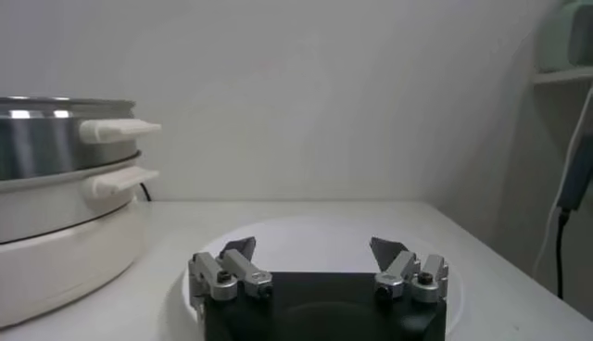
Seen from the camera, the surface at 44,88 lies at a depth of 0.666 metres.
In camera coordinates, the surface at 288,296 has a depth of 0.144 metres.
Of the surface at 189,36 and the surface at 65,162, the more remote from the camera is the surface at 189,36.
The range from the camera to the surface at 165,22 is 0.631 metres.
The camera is separated from the surface at 47,32 by 0.641 metres.
The distance from the camera to the surface at 411,34 comes out to 0.627 metres.
Going straight from the surface at 65,162 to the surface at 411,34 covers 0.628 metres.
